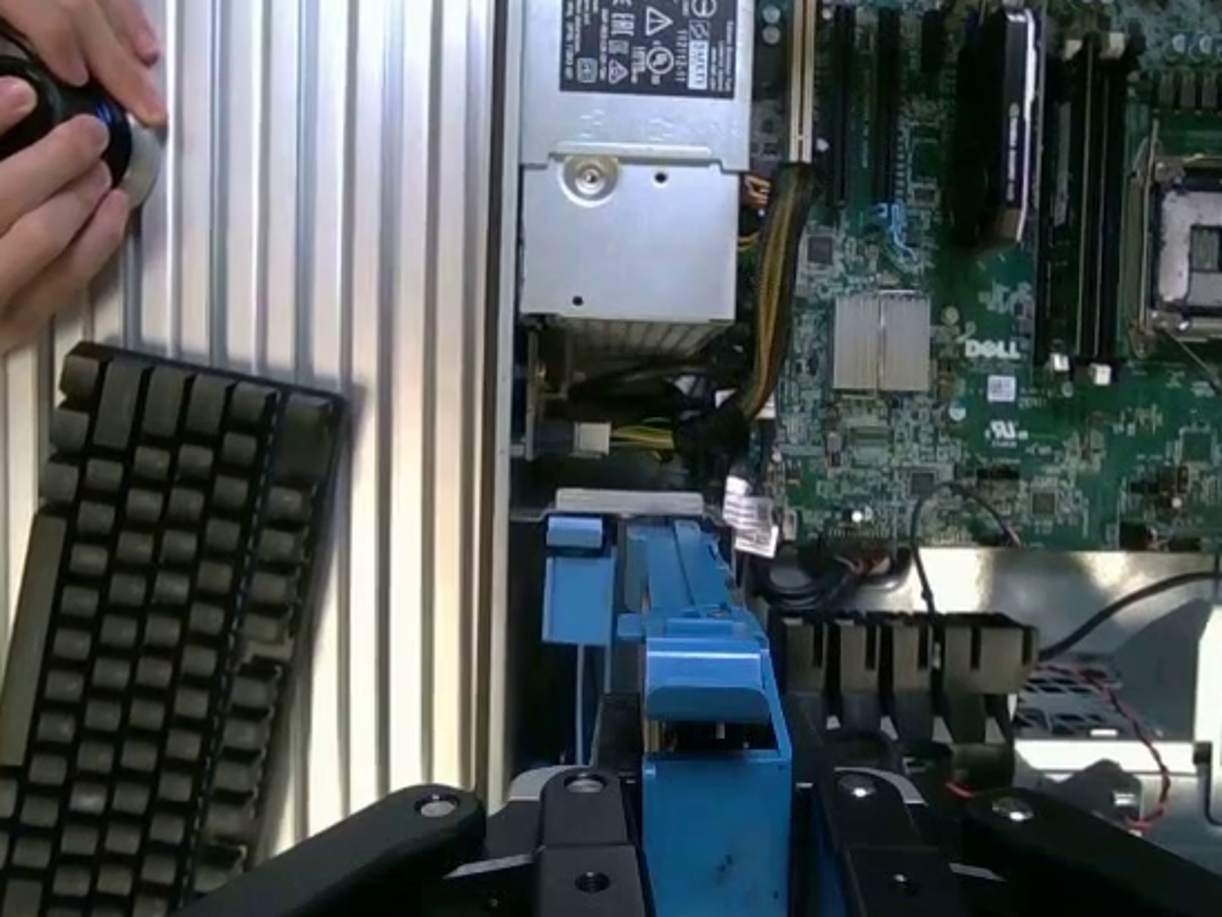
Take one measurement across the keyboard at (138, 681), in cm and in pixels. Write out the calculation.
Actual size ≈ 12.1 cm
Opposite edges: (10, 657), (280, 709)
Size in pixels = √((280 − 10)² + (709 − 657)²) = 275 px
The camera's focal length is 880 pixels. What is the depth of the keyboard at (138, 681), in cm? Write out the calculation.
Distance from the camera = focal length × actual size ÷ size in pixels = 880 × 12.1 ÷ 275 = 38.7 cm
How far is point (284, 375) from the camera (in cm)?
42.4
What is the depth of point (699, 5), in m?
0.253
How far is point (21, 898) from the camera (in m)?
0.396
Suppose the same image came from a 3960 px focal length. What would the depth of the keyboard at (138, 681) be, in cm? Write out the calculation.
Distance from the camera = focal length × actual size ÷ size in pixels = 3960 × 12.1 ÷ 275 = 174.2 cm
